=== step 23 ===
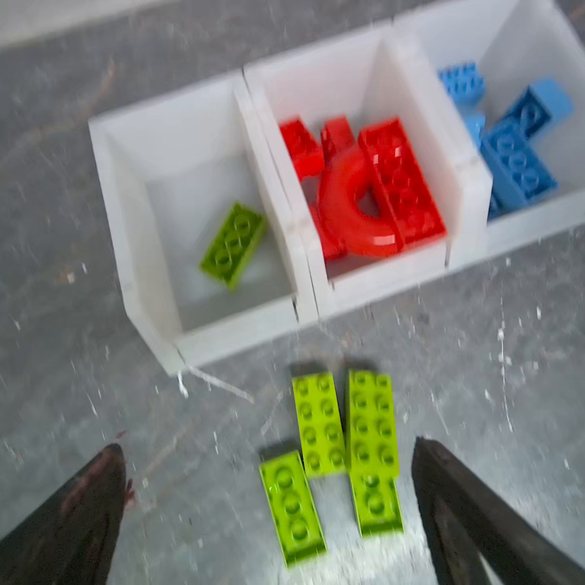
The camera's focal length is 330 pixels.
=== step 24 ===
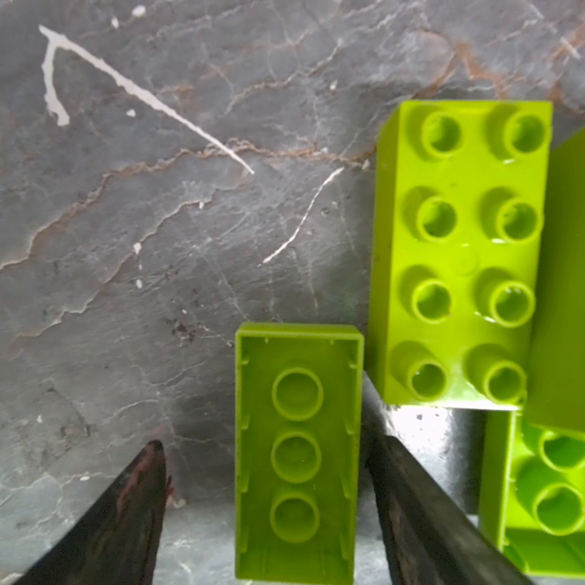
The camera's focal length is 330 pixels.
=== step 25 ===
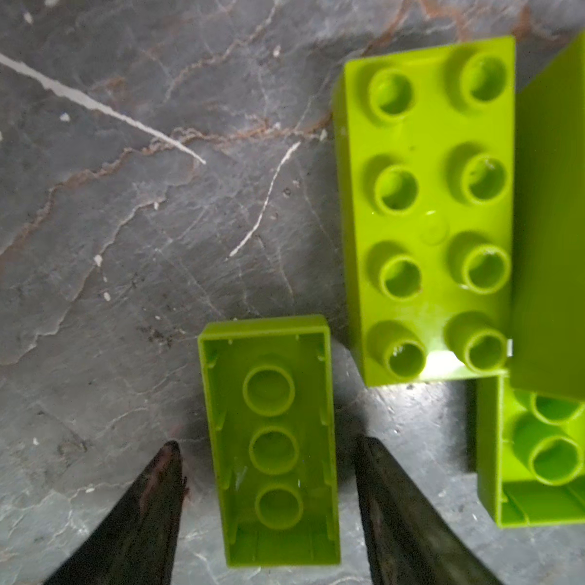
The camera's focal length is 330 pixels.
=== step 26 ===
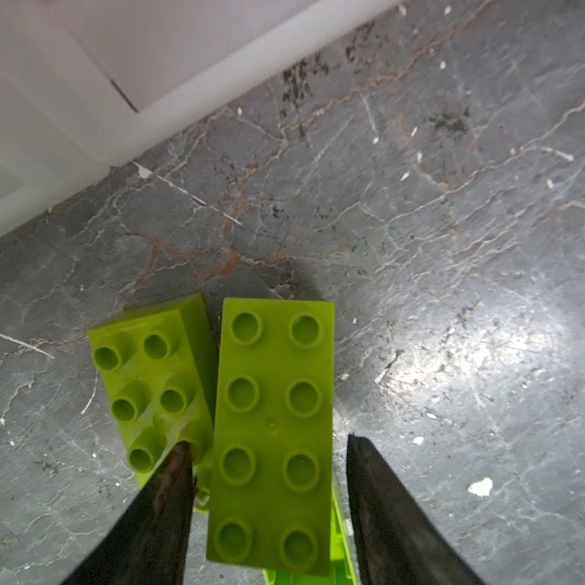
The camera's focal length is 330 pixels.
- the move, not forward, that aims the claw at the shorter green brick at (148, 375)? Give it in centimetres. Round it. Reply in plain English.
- Move the gripper 4cm left and 2cm up.
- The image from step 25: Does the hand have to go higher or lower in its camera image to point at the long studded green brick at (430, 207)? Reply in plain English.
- Direction: up.
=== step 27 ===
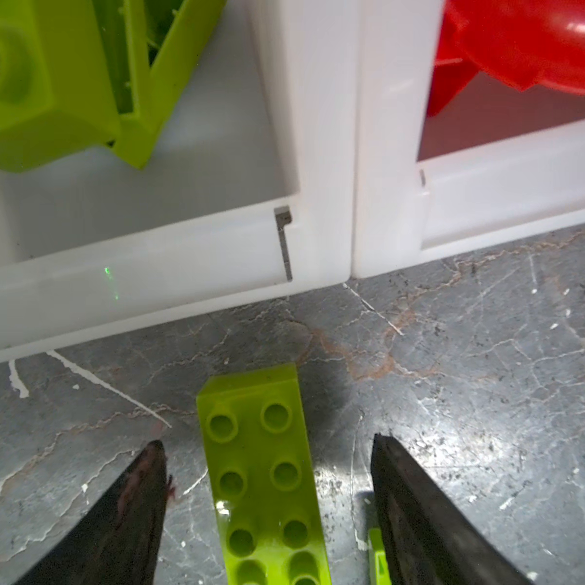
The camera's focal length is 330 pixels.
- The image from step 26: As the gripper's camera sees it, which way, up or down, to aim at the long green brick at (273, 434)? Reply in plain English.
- That's a move up.
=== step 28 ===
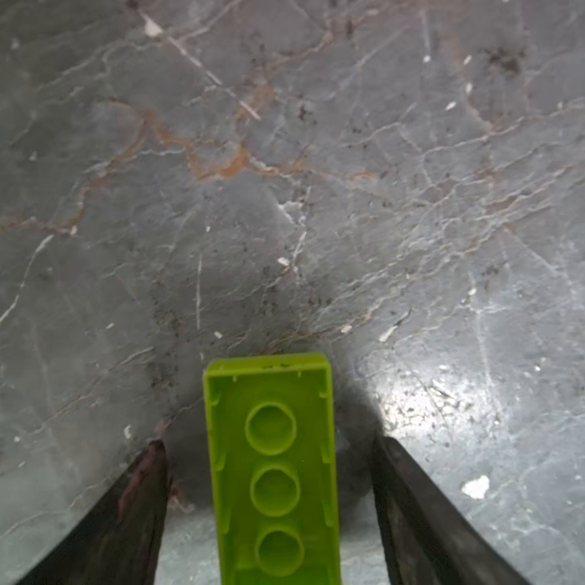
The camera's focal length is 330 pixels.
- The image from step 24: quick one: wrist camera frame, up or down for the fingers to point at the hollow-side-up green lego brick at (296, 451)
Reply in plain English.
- Up, toward the hollow-side-up green lego brick at (296, 451).
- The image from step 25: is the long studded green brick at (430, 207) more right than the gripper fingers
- yep
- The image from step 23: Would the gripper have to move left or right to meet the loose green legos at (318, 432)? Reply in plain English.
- For the loose green legos at (318, 432), it's right.
